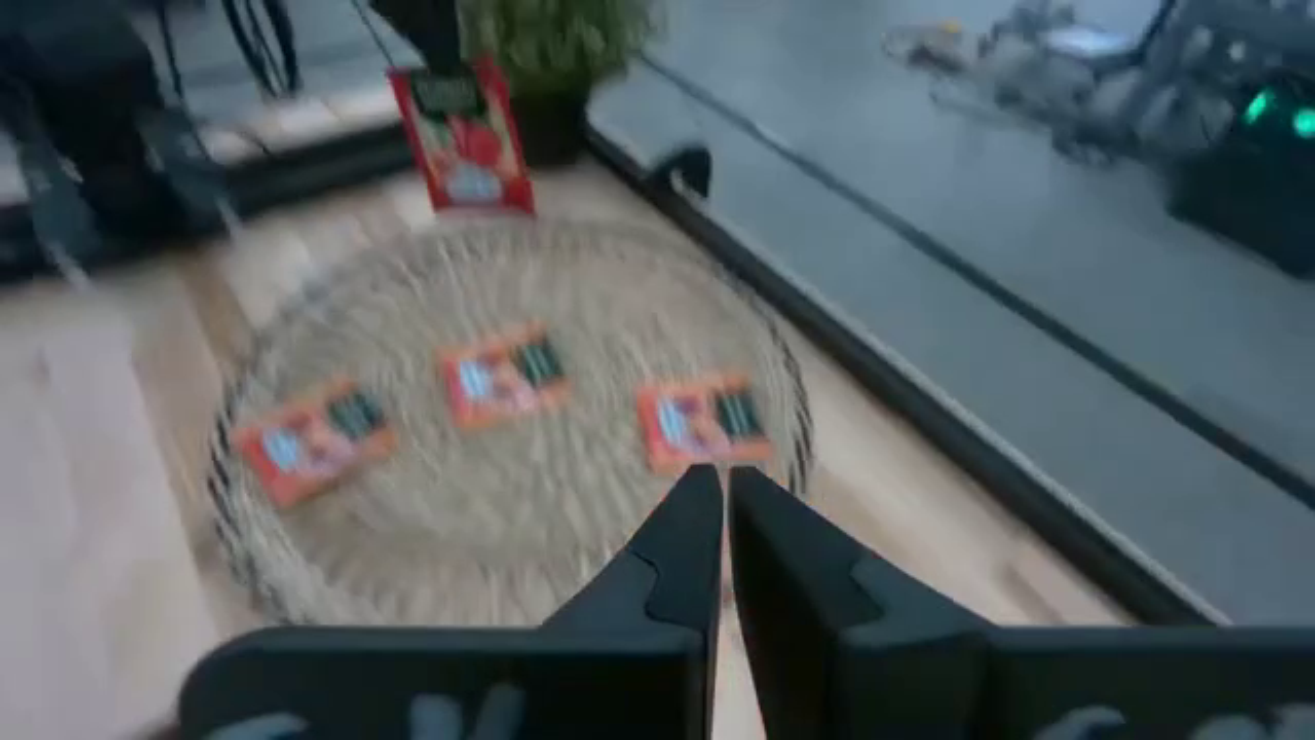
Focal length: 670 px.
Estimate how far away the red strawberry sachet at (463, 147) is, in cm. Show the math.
Real size ≈ 10.2 cm
Edge pixels: (446, 74), (478, 206)
Size in the image = √((478 - 446)² + (206 - 74)²) = 136 px
Depth = focal length · real size / size in the image = 670 · 10.2 / 136 = 50.2 cm
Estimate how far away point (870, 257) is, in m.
2.065
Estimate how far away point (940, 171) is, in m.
2.450
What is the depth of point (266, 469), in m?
0.378
